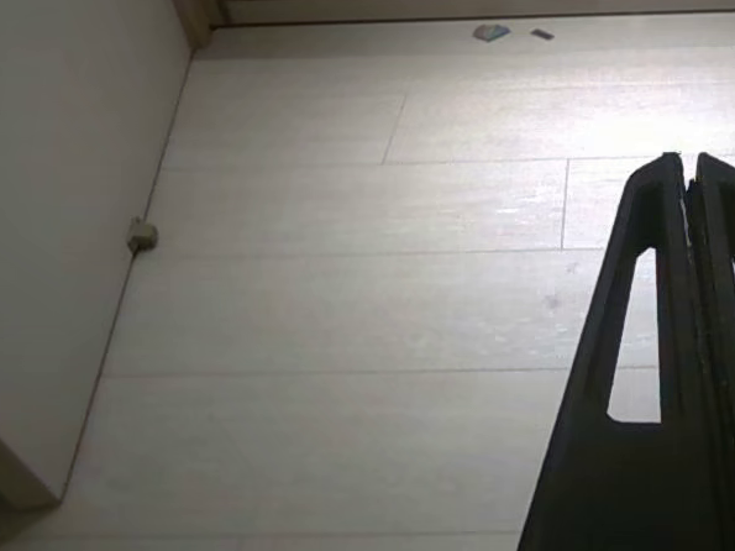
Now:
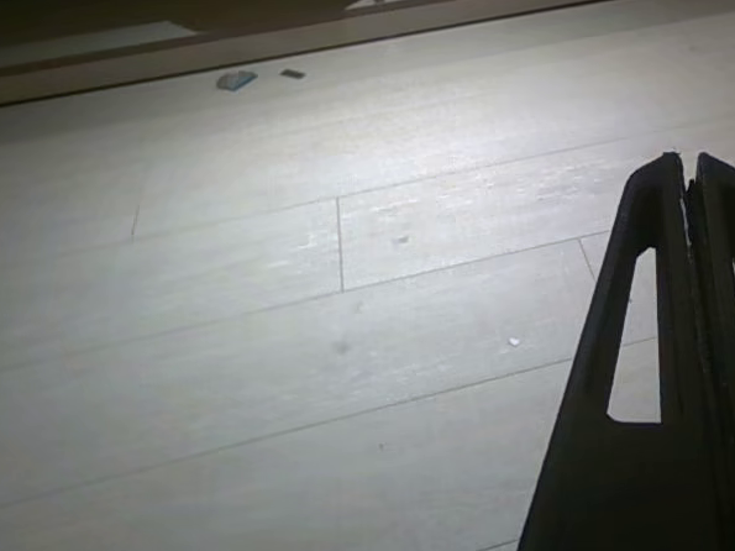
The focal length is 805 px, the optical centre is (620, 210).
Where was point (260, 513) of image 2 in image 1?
[460, 438]
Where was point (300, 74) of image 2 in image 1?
[549, 36]
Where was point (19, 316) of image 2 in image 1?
[284, 213]
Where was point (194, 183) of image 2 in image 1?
[443, 122]
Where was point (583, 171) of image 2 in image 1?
out of view
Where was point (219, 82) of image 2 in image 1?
[476, 31]
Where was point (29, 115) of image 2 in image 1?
[314, 36]
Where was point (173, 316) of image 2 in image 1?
[409, 241]
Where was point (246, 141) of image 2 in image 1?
[493, 91]
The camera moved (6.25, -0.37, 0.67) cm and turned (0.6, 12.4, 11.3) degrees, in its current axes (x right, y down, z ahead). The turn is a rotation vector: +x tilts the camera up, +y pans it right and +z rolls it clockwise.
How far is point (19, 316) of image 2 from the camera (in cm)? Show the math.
Same point in image 1: (284, 213)
Lens distortion: too large to triangulate
Depth ≈ 100.8 cm
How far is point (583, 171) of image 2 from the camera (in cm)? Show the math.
Same point in image 1: out of view, so can't triangulate
Depth ≈ 118.9 cm
